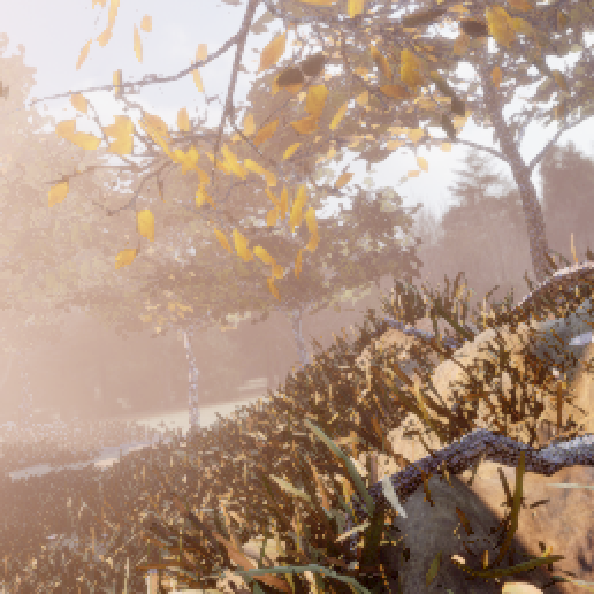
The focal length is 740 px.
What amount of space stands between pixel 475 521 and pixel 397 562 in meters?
0.50

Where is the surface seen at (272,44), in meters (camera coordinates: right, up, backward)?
(-0.51, 5.39, -14.87)

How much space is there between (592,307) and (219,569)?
478 cm

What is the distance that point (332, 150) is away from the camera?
112 ft

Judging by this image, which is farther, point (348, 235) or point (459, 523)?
point (348, 235)

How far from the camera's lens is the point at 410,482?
196 inches

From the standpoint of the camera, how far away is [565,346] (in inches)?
347

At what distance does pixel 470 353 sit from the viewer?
9841 mm

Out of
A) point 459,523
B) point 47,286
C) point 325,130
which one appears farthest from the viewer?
point 47,286

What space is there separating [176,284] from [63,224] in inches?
423

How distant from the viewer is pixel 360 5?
49.8ft

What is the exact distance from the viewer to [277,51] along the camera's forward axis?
15.2 m

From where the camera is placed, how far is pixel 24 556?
2028 cm

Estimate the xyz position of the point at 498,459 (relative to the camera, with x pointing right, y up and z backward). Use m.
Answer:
(1.29, -0.96, -4.97)

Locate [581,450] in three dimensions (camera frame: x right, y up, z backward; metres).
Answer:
(1.91, -0.95, -5.20)

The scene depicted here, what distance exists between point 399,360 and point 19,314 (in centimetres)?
5910

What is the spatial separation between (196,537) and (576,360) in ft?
16.9

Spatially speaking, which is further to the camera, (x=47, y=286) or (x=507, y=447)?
(x=47, y=286)

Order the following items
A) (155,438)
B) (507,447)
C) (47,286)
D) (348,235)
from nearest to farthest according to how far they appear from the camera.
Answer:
(507,447)
(348,235)
(47,286)
(155,438)

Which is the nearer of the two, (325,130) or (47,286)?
(325,130)

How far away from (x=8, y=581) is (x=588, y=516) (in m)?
14.3

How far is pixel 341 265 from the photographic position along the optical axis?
128 feet

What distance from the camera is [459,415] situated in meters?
9.01
